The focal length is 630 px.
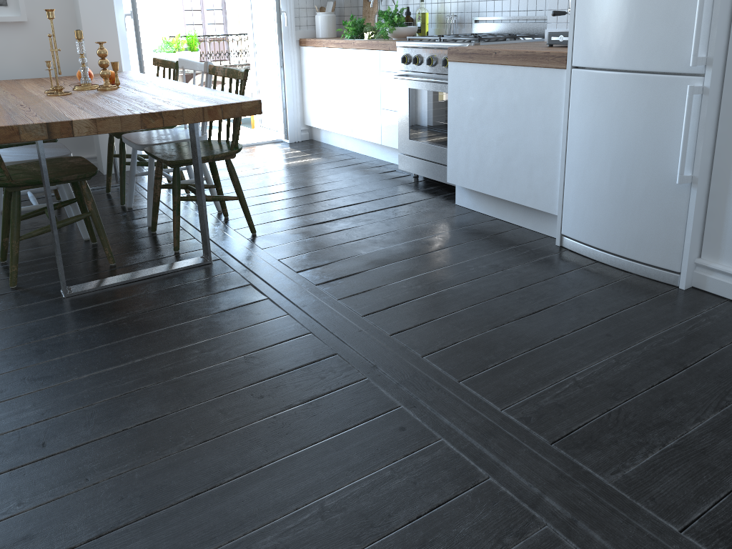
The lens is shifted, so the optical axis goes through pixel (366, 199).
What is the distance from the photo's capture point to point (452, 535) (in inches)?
51.9

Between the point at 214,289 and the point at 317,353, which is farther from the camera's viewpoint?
the point at 214,289

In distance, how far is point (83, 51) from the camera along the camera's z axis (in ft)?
10.9

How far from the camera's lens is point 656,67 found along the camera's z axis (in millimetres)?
2343

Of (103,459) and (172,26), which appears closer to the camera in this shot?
(103,459)

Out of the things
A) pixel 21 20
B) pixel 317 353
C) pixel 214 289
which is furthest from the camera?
pixel 21 20

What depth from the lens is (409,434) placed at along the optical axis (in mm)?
1636

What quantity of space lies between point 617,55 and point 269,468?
1.96 metres

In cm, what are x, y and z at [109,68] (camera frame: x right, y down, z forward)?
(-179, -91, 439)

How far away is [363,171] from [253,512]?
3.15 metres

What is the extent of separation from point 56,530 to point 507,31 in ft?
11.8

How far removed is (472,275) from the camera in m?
2.62

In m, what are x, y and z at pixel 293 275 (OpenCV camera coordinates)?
(-0.31, 0.32, 2.66)

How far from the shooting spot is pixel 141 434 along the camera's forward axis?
5.47ft

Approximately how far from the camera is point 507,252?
112 inches

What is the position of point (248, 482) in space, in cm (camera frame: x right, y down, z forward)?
(-28, 67, 148)

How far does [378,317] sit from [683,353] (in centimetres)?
100

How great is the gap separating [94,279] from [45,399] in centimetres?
91

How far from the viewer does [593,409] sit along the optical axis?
1.72 meters

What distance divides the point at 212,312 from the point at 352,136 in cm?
276

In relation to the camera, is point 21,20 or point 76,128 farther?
point 21,20

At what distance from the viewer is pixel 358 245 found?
9.84ft

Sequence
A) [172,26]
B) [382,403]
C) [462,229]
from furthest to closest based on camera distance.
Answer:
[172,26] > [462,229] > [382,403]
